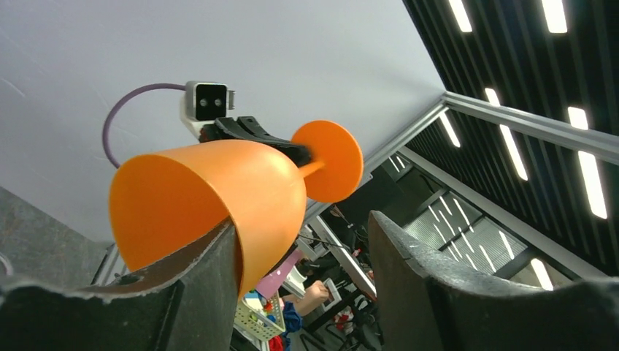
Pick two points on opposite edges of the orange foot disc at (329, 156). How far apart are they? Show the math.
Real span ~ 7.2 cm
Opposite edges: (318, 121), (342, 199)
Apparent span = sqrt((342 - 318)**2 + (199 - 121)**2) = 82 px
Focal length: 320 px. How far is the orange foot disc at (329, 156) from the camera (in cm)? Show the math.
Depth = focal length * real span / apparent span = 320 * 7.2 / 82 = 28.1 cm
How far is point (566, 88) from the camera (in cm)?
197.9
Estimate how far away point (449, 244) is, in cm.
414.0
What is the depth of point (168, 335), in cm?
6.0
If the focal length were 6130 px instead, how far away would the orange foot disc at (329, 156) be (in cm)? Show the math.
Depth = focal length * real span / apparent span = 6130 * 7.2 / 82 = 538.2 cm
